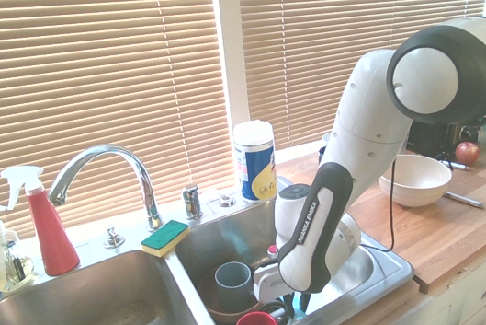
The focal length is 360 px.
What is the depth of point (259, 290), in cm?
76.5
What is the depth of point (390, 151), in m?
0.543
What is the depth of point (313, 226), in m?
0.579
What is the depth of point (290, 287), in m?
0.798
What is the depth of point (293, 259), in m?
0.612
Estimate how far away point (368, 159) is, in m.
0.537
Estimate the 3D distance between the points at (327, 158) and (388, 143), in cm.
9.2
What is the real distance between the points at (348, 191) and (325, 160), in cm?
6.0
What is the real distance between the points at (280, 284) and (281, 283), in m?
0.003
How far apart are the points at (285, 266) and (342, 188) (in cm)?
18.8
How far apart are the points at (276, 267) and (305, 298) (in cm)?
13.0
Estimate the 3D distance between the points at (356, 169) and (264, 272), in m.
0.353
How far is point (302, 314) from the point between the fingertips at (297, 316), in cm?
1.9
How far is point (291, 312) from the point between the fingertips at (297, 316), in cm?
3.9
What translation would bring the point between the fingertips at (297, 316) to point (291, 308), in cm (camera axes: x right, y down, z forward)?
-1.5, -3.2, -3.3
